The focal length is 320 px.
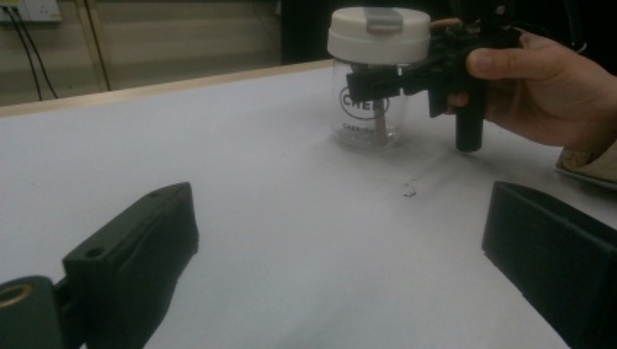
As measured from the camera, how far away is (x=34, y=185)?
0.230 meters

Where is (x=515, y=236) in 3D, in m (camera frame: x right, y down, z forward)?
(0.054, 0.016, 0.082)

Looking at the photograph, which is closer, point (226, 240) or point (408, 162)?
point (226, 240)

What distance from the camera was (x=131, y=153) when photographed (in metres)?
0.275

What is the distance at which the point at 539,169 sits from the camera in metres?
0.305

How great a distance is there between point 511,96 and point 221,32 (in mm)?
1571

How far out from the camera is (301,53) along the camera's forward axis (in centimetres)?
152.0

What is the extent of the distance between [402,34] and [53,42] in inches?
53.98

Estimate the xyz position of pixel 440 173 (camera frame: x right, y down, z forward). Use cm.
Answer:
(11.9, -0.1, 28.4)

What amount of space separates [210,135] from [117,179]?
9.6cm

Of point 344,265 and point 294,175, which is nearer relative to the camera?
point 344,265

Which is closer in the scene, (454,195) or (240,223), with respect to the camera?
(240,223)

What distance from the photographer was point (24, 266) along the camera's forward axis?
17.1cm

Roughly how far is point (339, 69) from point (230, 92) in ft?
0.643

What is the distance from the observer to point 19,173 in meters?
0.240

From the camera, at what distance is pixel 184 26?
1420 mm

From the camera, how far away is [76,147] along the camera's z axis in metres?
0.276
